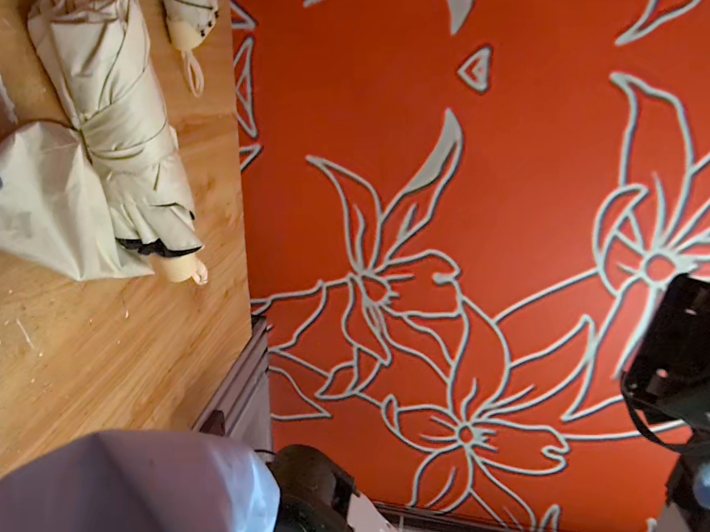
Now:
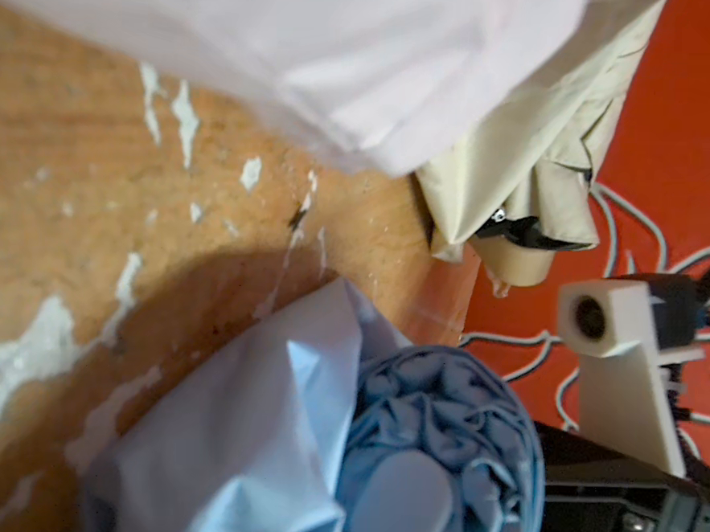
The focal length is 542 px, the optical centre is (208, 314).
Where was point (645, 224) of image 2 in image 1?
[358, 182]
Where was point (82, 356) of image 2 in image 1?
out of view
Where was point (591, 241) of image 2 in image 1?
[197, 246]
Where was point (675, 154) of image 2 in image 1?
[361, 126]
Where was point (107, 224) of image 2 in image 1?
out of view
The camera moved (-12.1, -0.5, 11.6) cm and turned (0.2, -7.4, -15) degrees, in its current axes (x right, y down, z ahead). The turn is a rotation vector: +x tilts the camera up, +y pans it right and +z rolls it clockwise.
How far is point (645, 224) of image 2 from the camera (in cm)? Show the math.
Same point in image 1: (358, 182)
Lens distortion: small, but non-square pixels can throw off triangulation
Depth ≈ 52.8 cm
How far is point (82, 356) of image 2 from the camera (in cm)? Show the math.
Same point in image 1: out of view, so can't triangulate
Depth ≈ 6.8 cm
